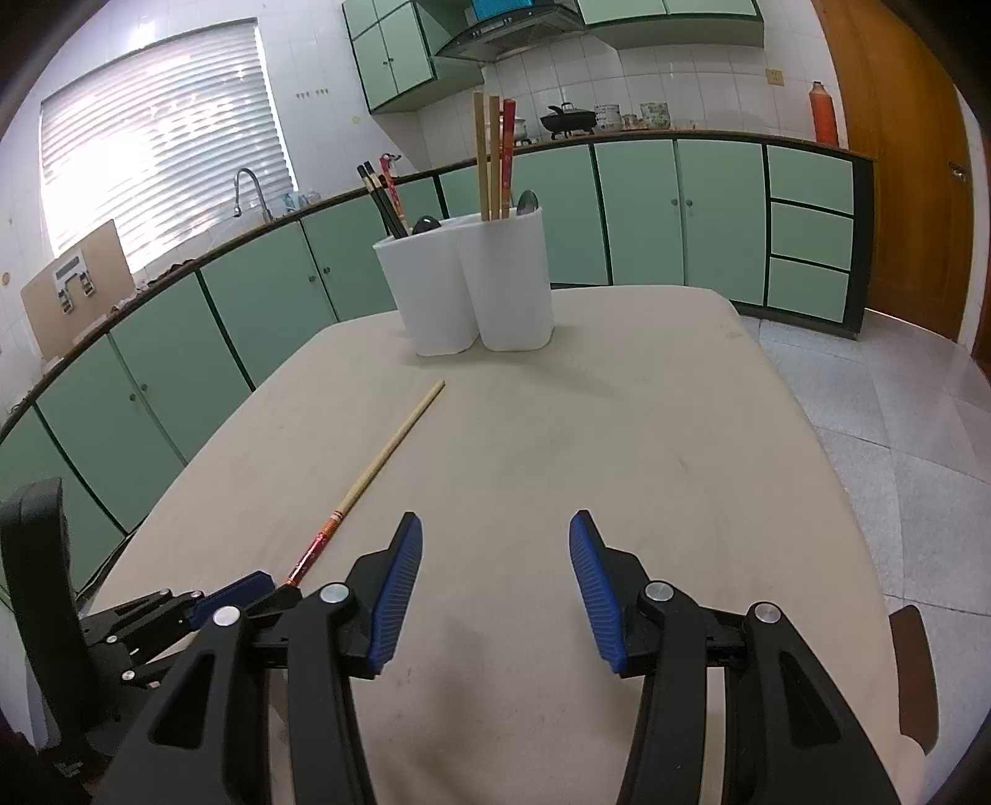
Of the chopstick at (480, 96) and the white two-compartment utensil holder at (503, 256), nearest the camera position is the chopstick.
From the chopstick at (480, 96) to the white two-compartment utensil holder at (503, 256) it is 128 mm.
To fit around the white two-compartment utensil holder at (503, 256), the fingers should spread 68 mm.
